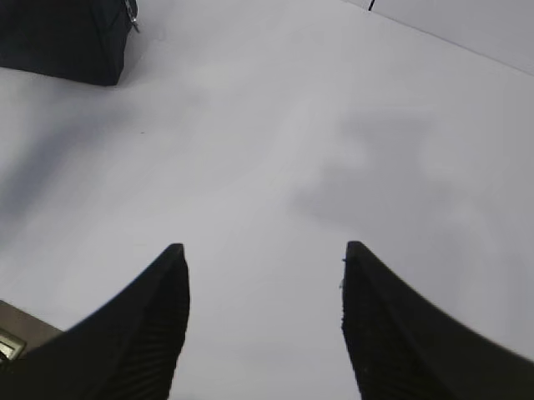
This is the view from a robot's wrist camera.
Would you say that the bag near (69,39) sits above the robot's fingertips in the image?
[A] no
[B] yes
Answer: B
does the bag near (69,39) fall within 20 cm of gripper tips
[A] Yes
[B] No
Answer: B
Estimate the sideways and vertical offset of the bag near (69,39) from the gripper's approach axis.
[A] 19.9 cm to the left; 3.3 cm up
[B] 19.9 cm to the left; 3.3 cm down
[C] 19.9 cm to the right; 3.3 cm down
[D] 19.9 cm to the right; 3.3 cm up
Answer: A
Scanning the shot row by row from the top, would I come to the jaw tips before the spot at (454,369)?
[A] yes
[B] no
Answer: A
